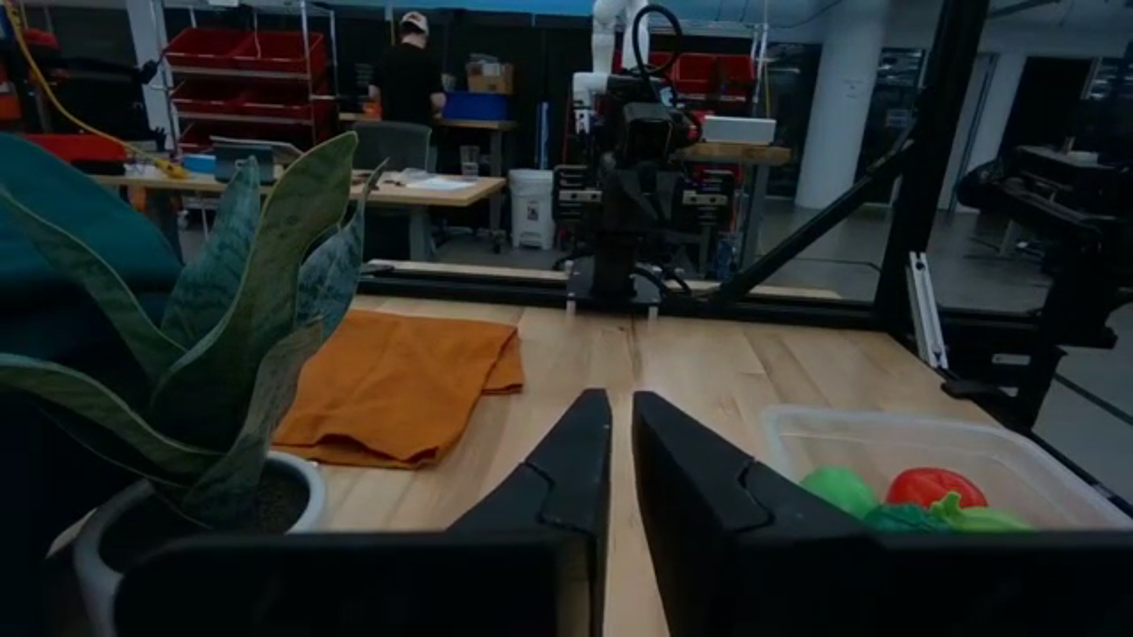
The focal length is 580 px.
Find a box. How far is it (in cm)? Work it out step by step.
Pixel: (489, 73)
Edges: (468, 78), (512, 78)
Apparent size = 512 - 468 = 44 px
True size ≈ 33.1 cm
Depth = focal length × true size / apparent size = 580 × 33.1 / 44 = 436.3 cm
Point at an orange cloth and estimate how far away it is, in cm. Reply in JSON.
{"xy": [399, 374], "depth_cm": 53.2}
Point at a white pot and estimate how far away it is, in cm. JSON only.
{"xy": [100, 577], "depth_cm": 21.2}
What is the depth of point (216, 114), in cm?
429.4
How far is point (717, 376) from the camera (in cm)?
58.9
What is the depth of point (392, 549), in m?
0.04
